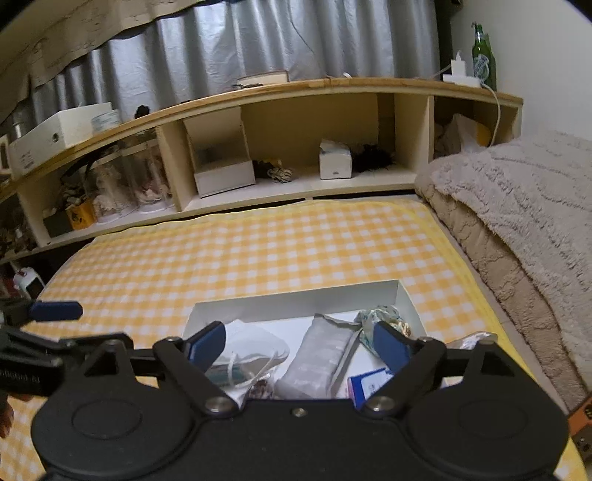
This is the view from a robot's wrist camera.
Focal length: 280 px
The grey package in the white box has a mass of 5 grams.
How far does the point at x=333, y=447 lie from the point of view of this shot, in centimetres? Digits only.
Answer:
4.3
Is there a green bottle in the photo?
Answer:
Yes, at the top right.
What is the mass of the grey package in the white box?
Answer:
The grey package has a mass of 5 grams.
depth from camera for the blue-and-white packet at pixel x=370, y=384
Report lengths in centimetres. Digits only.
Answer:
26.5
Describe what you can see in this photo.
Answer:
A black gripper with blue tips reaches over a table or bed covered with a yellow and white checked cloth. In front of it is a shallow white box holding a grey package, a white item, some clear crinkled plastic and a blue-and-white packet. Behind are wooden shelves with boxes and clear containers, a silvery curtain, and a beige quilted cover on the right.
